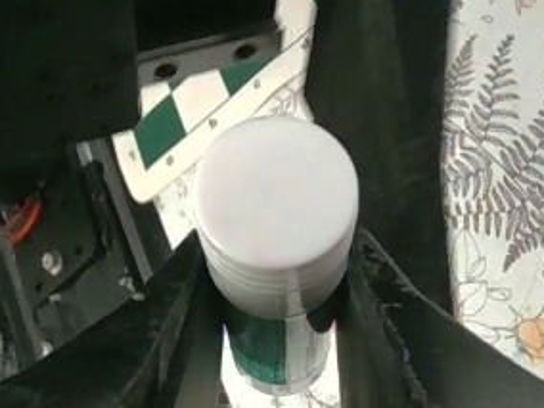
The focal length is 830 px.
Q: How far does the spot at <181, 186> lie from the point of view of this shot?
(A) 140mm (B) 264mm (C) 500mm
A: C
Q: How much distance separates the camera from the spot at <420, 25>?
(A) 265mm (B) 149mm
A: B
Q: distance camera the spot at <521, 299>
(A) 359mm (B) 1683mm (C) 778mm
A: A
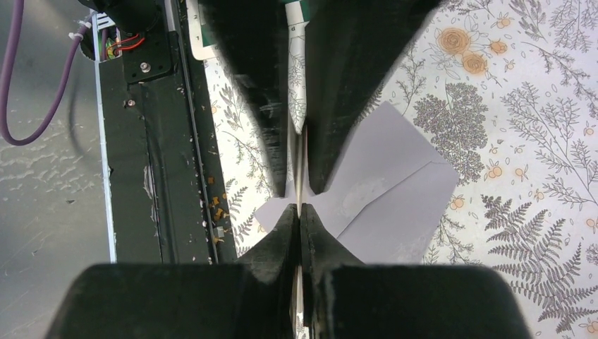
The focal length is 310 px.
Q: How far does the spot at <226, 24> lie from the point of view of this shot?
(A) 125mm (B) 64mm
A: B
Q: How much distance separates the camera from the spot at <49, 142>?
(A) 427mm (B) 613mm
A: A
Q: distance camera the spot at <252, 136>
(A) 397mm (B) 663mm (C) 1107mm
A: A
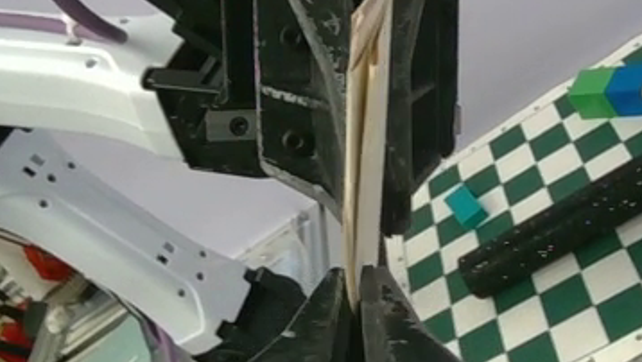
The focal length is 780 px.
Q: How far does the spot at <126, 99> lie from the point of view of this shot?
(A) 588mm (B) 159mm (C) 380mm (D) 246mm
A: C
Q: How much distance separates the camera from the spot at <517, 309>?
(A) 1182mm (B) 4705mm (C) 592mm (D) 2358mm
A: C
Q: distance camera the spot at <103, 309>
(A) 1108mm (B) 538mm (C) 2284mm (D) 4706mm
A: A
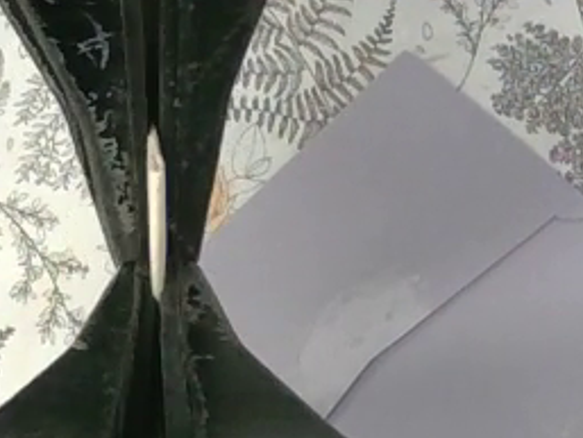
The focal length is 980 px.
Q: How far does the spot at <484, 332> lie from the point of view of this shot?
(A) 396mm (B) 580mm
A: A
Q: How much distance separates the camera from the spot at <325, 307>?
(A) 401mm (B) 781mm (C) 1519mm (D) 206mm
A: A
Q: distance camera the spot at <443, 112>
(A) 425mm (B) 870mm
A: A
